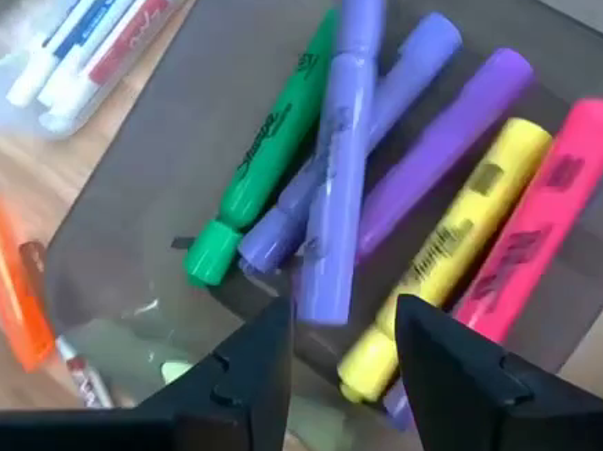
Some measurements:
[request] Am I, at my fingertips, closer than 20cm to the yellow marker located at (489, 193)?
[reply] yes
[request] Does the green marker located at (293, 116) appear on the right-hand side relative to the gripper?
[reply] no
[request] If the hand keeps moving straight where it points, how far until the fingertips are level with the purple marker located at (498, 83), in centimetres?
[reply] 7.4cm
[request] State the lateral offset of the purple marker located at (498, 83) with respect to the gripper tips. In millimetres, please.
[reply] right 58mm
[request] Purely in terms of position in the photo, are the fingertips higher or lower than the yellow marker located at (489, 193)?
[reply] lower
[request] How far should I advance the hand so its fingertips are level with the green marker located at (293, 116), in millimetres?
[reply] 82mm
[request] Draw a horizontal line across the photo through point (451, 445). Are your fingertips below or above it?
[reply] above
